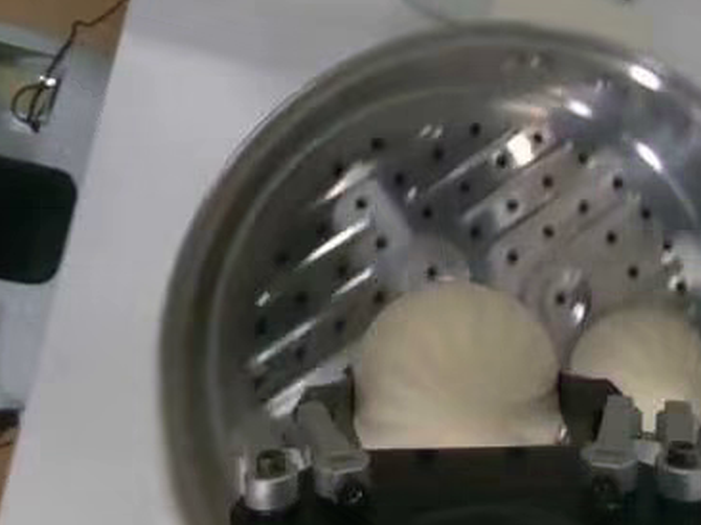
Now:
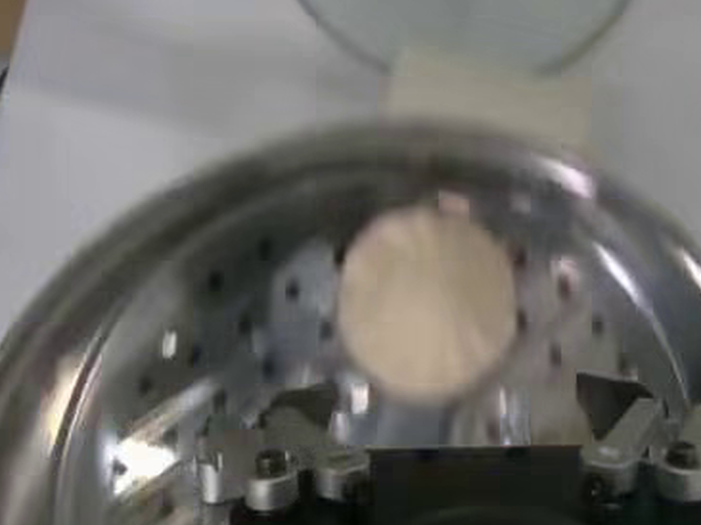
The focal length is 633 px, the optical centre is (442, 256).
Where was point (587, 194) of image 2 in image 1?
[650, 90]
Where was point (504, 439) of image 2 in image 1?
[573, 305]
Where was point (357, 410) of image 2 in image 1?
[456, 280]
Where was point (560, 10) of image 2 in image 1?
out of view
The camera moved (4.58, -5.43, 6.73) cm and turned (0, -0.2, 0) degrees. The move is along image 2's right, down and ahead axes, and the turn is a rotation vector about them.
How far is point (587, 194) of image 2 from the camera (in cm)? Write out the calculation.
In image 1: (650, 90)
Lens distortion: small
Without the rotation = (650, 90) rotated by (0, 0.2, 0) degrees = (652, 90)
Parallax in y = 90 - 194 = -104 px
Pixels from centre = 90 - 256 = -166 px
Depth = (focal length * move down - pixels from centre * move ahead) / parallax = (633 * (-5.43) - (-166) * 6.73) / (-104) = (-3437.19 - (-1117.18)) / (-104) = -2320.01 / (-104) = 22.3 cm
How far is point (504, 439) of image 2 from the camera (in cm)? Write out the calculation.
In image 1: (573, 305)
Lens distortion: small
Without the rotation = (573, 305) rotated by (0, 0.2, 0) degrees = (575, 305)
Parallax in y = 305 - 439 = -134 px
Pixels from centre = 305 - 256 = 49 px
Depth = (focal length * move down - pixels from centre * move ahead) / parallax = (633 * (-5.43) - 49 * 6.73) / (-134) = (-3437.19 - 329.77) / (-134) = -3766.96 / (-134) = 28.1 cm
